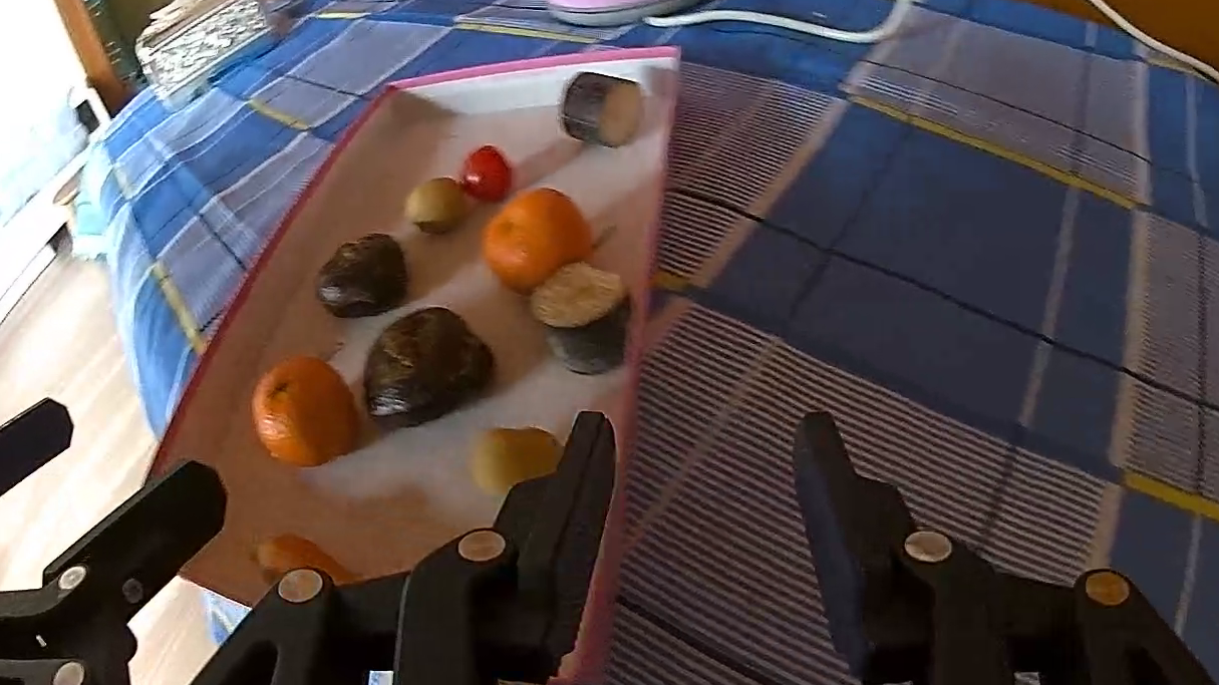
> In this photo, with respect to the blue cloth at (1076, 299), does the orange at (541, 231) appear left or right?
Left.
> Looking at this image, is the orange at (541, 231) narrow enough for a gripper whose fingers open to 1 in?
No.
